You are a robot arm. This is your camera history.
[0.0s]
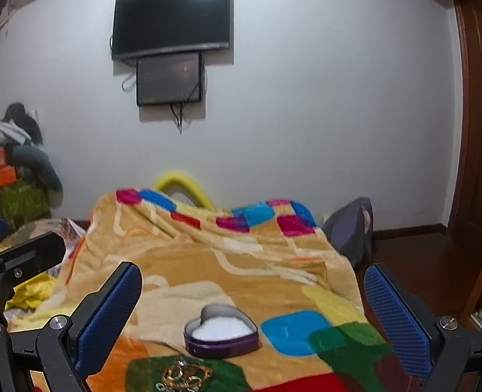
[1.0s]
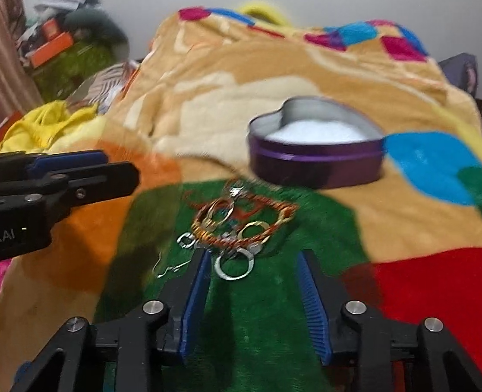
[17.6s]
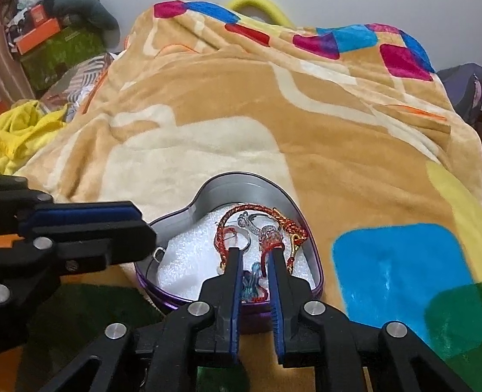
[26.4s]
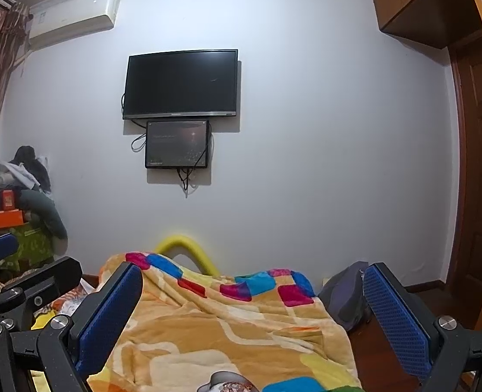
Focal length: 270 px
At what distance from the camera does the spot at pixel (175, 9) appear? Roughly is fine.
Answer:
1.5m
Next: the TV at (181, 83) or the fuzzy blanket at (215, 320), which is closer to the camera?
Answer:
The fuzzy blanket
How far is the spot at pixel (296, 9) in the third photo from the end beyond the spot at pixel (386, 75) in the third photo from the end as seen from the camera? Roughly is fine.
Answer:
0.7m
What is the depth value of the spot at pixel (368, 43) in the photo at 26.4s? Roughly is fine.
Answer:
1.5m
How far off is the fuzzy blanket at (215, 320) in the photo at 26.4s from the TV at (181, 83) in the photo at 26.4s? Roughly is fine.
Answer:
1.4m
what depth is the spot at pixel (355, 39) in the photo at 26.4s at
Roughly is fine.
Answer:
1.5m
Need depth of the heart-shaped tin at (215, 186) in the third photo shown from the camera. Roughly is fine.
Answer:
0.2m
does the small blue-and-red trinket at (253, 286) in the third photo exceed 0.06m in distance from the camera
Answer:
Yes
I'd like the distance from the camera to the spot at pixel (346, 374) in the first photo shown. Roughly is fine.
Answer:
0.3m
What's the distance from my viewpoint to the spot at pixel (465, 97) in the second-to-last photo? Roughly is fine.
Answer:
0.8m
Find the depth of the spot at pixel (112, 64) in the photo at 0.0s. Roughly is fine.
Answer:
1.4m
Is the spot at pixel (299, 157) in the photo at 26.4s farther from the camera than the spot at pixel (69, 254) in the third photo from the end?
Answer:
Yes
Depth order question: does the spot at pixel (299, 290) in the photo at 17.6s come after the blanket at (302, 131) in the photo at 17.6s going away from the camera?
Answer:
No
